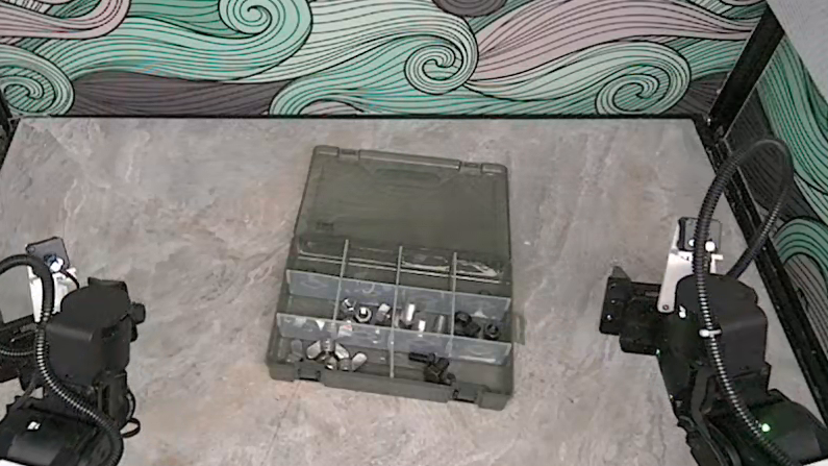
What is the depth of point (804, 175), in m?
1.073
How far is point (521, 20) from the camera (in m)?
1.143
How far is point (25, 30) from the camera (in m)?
1.161
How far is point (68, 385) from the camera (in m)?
0.612
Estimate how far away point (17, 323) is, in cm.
70.9
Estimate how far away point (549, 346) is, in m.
0.979
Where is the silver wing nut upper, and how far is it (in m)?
(334, 356), 0.955 m
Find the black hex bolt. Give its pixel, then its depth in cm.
(435, 372), 93.4 cm
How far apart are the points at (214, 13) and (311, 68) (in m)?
0.177
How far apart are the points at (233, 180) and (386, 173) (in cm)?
23.5
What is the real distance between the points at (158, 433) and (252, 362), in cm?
14.0
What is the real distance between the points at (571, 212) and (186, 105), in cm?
62.7
